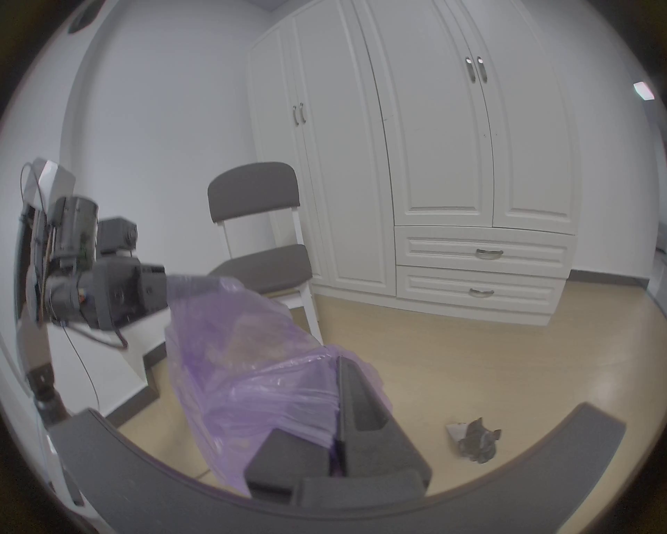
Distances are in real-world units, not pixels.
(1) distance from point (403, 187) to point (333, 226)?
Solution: About 0.390 m.
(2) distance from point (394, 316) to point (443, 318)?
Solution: About 0.244 m.
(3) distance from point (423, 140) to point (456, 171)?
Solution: About 0.168 m.
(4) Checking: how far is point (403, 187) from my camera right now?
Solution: It's 0.662 m away.
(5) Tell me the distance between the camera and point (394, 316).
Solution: 0.878 m, roughly.
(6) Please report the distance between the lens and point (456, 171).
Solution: Roughly 0.533 m from the viewpoint.
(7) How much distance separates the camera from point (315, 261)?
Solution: Around 1.079 m.
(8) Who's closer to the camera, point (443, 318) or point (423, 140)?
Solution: Looks like point (423, 140).
